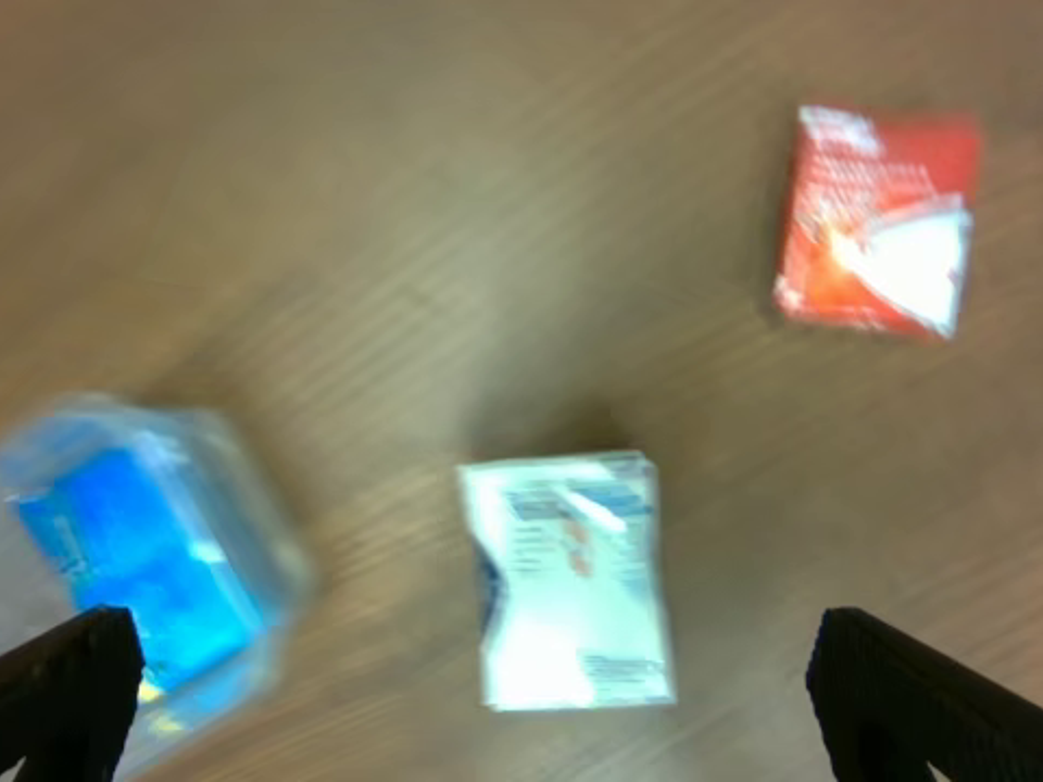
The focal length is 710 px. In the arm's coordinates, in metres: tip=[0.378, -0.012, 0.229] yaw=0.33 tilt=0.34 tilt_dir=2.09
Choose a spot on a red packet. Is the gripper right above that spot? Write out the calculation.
Red packet: pixel (878, 220)
Where the gripper would land: (501, 410)
Error right in the picture ~ 0.156 m
Error up in the picture ~ 0.085 m
Picture right, in the arm's axes = (cos(yaw), sin(yaw)) = (cos(0.33), sin(0.33)) = (0.946, 0.324)
Picture up, in the arm's axes = (-sin(yaw), cos(yaw)) = (-0.324, 0.946)
Move = error right * picture right + error up * picture up = 0.156 * (0.946, 0.324) + 0.085 * (-0.324, 0.946) = (0.120, 0.131) m
Target = tip + move = (0.378, -0.012) + (0.120, 0.131) = (0.498, 0.119) m
Length of the move = sqrt(0.120**2 + 0.131**2) = 0.178 m
Lined up (within 0.02 m)? 0.178 >= 0.02, so no
